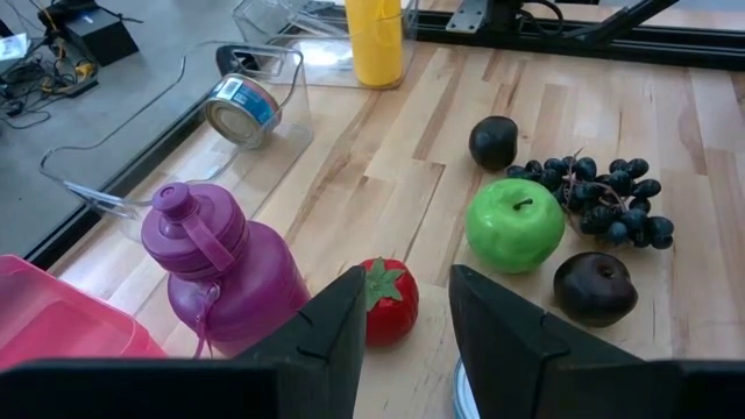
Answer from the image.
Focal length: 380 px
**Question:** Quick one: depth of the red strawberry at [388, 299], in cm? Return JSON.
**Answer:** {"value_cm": 27.3}

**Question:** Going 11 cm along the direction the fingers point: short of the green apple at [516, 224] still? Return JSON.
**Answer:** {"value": true}

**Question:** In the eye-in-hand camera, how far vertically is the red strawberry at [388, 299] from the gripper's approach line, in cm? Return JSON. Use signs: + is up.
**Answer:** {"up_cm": -9.7}

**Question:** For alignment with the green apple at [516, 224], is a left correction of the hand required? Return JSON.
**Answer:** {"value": false}

